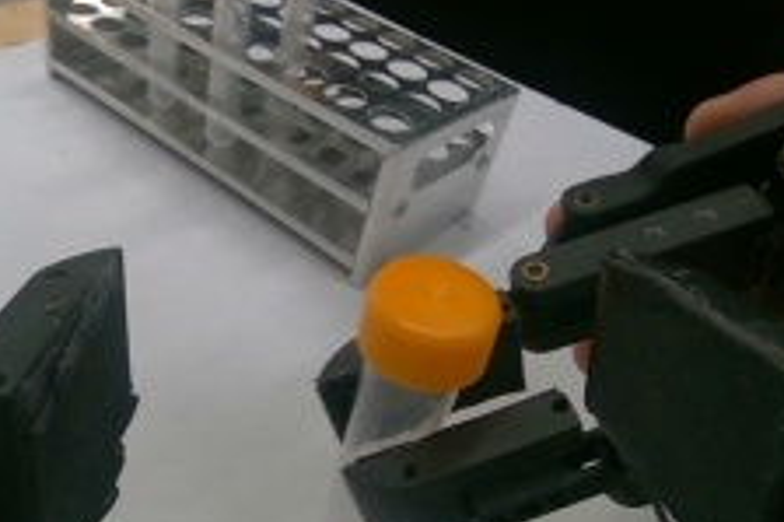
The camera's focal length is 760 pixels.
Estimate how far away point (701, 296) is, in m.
0.081
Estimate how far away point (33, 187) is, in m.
0.368
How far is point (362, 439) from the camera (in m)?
0.134
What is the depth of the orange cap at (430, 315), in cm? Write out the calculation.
True size ≈ 2.3 cm
Opposite edges: (407, 387), (449, 260)
Size in pixels = √((449 - 407)² + (387 - 260)²) = 134 px
Depth = focal length × true size / size in pixels = 760 × 2.3 / 134 = 13.0 cm
